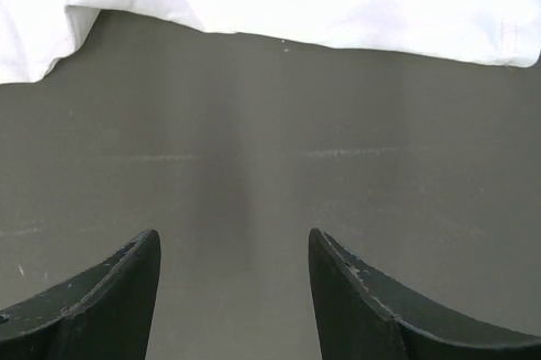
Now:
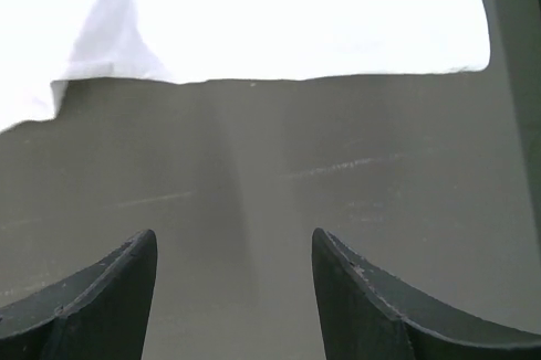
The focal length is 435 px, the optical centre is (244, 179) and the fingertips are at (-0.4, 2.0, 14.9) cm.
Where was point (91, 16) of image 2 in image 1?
out of view
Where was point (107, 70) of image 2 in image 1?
[128, 3]
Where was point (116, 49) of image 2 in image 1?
out of view
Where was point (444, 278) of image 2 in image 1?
[455, 282]
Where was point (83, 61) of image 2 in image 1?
out of view
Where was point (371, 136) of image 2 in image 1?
[401, 122]
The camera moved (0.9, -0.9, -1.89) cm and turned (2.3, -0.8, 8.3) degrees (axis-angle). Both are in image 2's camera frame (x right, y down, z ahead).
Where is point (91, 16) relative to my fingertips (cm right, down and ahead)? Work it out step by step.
In image 1: out of view, so can't triangulate
Depth by eye ~ 22.4 cm
Right of the camera ~ -8.0 cm
Down from the camera ~ -8.5 cm
Offset = (right, down, depth) - fingertips = (-8.0, -8.5, 22.4) - (-0.4, 2.0, 14.9) = (-7.6, -10.5, 7.5) cm
Would closing now pinch that exact spot? no
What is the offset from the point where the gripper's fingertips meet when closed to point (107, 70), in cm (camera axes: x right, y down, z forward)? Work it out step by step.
In image 1: (128, 3)
Lens distortion: small
Without the rotation = (128, 3) rotated by (-2.3, 0.8, -8.3) degrees = (114, 41)
Disparity in y = 41 - 70 = -29 px
Pixels from centre = 41 - 179 = -138 px
Depth = (focal length * move down - pixels from centre * move ahead) / disparity = (435 * (-0.9) - (-138) * (-1.89)) / (-29) = (-391.5 - 260.82) / (-29) = -652.32 / (-29) = 22.5 cm
Right of the camera = (x - centre x) * depth / focal length = (107 - 244) * 22.5 / 435 = -7.1 cm
Down from the camera = (y - centre y) * depth / focal length = (70 - 179) * 22.5 / 435 = -5.6 cm
Offset = (right, down, depth) - fingertips = (-7.1, -5.6, 22.5) - (-0.4, 2.0, 14.9) = (-6.7, -7.6, 7.6) cm
Would closing now pinch that exact spot? no
